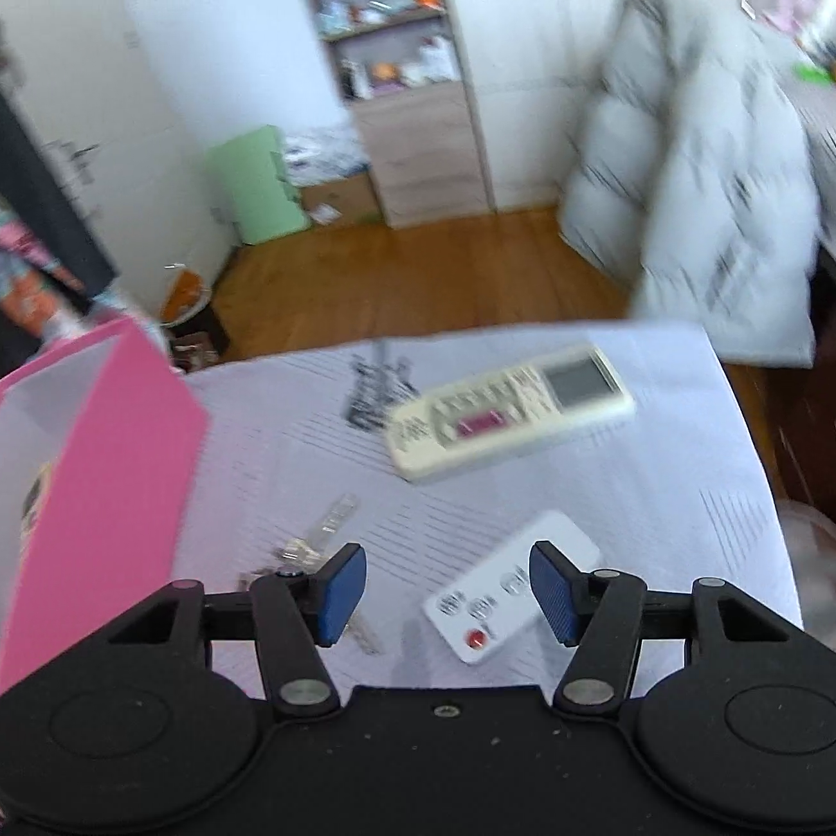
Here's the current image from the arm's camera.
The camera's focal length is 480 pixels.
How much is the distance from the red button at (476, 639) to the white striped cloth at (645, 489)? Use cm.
12 cm.
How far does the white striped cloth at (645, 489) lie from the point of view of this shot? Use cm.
24 cm.
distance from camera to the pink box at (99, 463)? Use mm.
214 mm.
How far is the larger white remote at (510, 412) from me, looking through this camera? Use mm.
270 mm.
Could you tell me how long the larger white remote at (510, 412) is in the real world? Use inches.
6 in.
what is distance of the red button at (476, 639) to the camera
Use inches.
8 in.
